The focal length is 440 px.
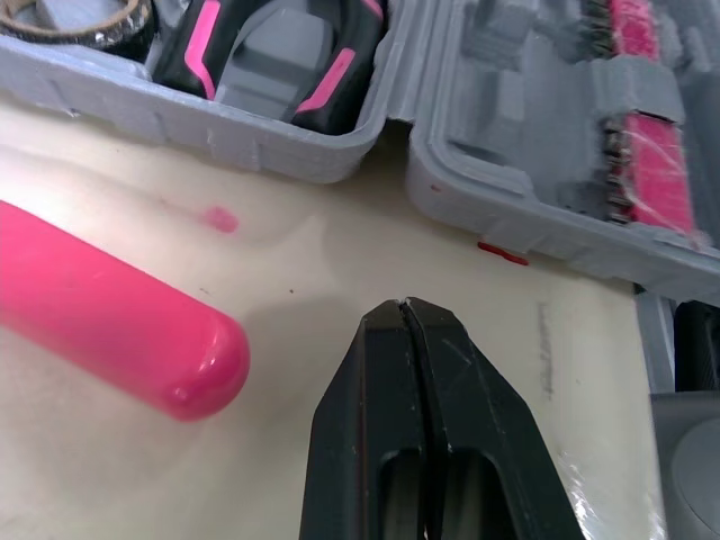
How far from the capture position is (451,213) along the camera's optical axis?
111 mm

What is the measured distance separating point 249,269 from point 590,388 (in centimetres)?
8.7

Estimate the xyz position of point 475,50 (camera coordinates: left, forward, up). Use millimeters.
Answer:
(-38, 154, 77)

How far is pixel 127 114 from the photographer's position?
0.348 ft

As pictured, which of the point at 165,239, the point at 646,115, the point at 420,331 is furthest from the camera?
the point at 646,115

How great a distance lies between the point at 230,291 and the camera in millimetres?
100

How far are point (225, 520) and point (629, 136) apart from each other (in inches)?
5.64

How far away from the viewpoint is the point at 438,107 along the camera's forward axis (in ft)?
0.371

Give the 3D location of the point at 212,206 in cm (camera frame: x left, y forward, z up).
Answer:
(3.7, 10.8, 1.6)

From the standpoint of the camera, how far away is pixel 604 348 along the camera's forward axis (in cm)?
11.5

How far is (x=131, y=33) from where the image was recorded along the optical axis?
0.114 meters

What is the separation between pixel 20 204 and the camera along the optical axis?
0.327 feet

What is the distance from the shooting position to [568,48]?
0.529 ft

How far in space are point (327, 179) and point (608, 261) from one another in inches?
2.96

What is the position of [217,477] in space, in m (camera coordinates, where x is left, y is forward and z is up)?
(0.027, 0.081, -0.038)

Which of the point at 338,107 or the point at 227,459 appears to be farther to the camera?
the point at 338,107

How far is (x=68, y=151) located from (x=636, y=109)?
0.159 m

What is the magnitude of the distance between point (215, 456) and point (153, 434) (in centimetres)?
1.2

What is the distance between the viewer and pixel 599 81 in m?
0.143

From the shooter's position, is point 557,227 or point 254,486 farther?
point 557,227

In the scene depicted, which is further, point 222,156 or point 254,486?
point 222,156

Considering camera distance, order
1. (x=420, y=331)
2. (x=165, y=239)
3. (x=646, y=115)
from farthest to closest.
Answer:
(x=646, y=115), (x=165, y=239), (x=420, y=331)

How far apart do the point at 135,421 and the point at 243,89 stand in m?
0.090
